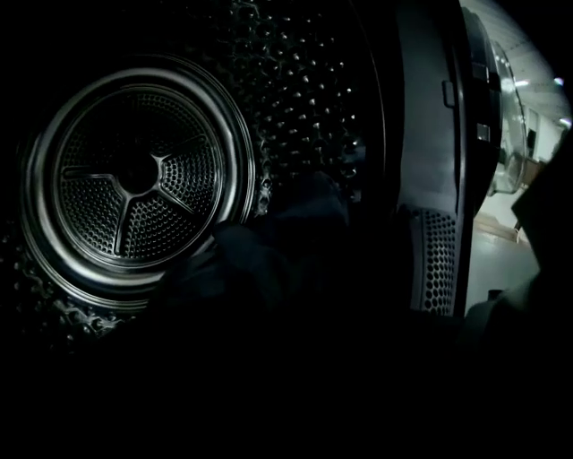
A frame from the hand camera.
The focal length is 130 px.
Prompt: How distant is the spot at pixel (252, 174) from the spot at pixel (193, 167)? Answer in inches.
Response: 6.3

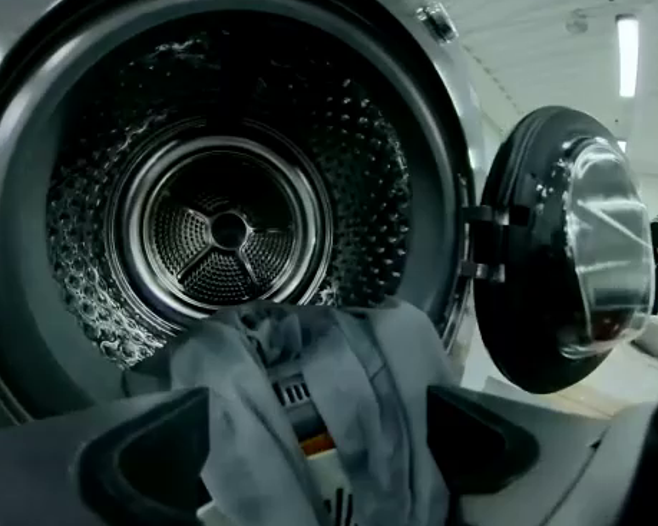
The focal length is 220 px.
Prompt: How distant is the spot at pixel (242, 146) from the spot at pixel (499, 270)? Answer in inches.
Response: 23.5

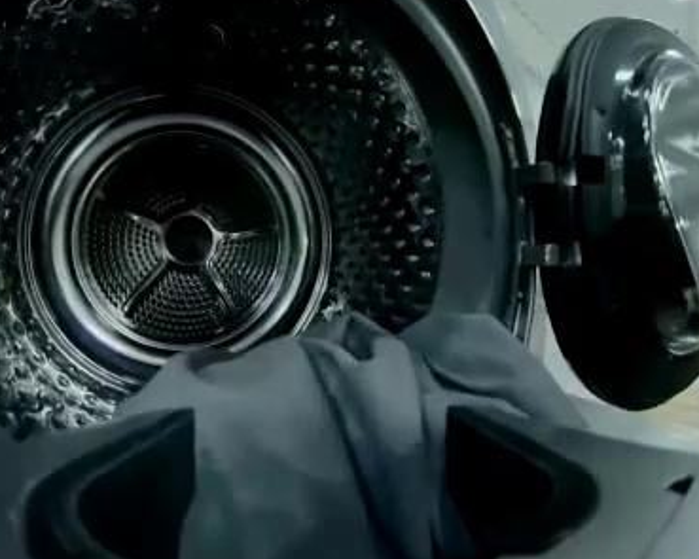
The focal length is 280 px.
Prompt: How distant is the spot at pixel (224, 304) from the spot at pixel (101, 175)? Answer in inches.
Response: 13.1

